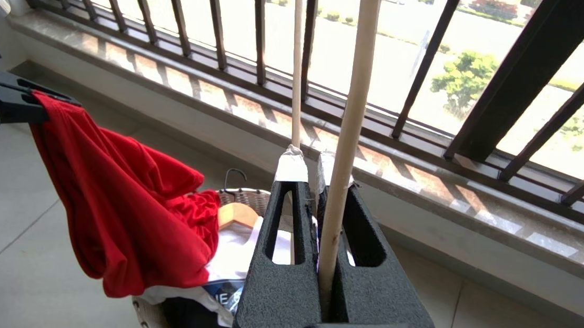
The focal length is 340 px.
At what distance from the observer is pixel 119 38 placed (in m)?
1.056

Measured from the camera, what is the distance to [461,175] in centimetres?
77.9

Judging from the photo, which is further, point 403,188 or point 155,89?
point 155,89

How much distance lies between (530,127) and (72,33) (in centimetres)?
131.8

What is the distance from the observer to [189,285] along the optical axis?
510mm

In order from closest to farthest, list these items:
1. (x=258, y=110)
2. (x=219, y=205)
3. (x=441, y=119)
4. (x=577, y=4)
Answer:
(x=577, y=4), (x=219, y=205), (x=441, y=119), (x=258, y=110)

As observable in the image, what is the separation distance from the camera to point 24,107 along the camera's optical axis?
263 millimetres

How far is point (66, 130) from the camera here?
0.992 ft

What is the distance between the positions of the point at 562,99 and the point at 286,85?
1.911 ft

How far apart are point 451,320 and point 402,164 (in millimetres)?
427

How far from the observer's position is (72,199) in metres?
0.342

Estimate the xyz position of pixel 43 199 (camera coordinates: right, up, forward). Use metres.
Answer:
(-0.774, -0.111, 1.040)

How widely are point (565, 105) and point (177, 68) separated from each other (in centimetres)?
92.2

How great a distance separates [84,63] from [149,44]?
28.9 cm

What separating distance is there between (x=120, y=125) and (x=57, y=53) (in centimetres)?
31.3

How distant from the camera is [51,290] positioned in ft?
2.883

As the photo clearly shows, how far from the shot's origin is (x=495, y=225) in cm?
73.8

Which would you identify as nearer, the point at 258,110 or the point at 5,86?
the point at 5,86

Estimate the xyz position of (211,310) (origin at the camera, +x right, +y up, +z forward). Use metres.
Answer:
(-0.136, -0.248, 0.568)

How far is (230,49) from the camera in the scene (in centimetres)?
93.8

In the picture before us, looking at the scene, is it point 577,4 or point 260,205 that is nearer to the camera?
point 577,4

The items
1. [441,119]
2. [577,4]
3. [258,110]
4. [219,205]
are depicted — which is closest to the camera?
[577,4]

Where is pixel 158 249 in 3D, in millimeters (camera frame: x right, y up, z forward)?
(-174, -111, 439)
